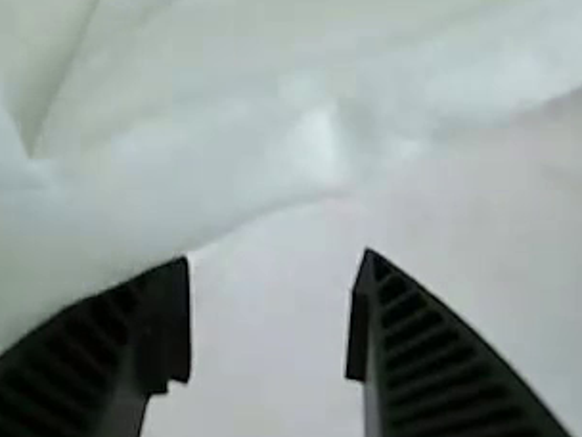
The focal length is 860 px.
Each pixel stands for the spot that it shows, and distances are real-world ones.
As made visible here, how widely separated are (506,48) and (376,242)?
0.06 metres

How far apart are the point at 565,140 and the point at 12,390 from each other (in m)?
0.12

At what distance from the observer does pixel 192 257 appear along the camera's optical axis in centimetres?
18.0

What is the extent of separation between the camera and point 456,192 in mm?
181

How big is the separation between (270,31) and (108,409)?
0.07 metres

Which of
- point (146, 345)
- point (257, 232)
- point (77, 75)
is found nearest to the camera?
point (146, 345)

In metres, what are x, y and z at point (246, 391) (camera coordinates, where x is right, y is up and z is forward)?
(-0.011, -0.041, 0.209)

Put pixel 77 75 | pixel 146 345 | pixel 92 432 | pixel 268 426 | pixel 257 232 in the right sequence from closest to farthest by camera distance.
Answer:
pixel 92 432 → pixel 146 345 → pixel 77 75 → pixel 257 232 → pixel 268 426

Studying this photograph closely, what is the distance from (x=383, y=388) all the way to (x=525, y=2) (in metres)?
0.07

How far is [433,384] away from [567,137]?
0.09 metres

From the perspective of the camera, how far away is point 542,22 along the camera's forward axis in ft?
0.45

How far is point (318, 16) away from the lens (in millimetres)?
137

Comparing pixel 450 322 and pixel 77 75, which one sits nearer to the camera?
pixel 450 322

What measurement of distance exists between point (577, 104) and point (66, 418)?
116 millimetres

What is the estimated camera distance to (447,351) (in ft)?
0.37

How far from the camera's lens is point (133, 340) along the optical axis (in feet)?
0.39

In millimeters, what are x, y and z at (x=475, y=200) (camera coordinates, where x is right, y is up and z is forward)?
(38, 4, 183)

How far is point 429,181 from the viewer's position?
17.8cm

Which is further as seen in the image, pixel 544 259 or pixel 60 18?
pixel 544 259

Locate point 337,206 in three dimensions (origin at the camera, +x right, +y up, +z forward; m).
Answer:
(0.010, 0.003, 0.178)

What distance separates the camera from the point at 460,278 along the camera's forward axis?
0.20 metres

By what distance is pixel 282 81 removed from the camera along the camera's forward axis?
137 mm
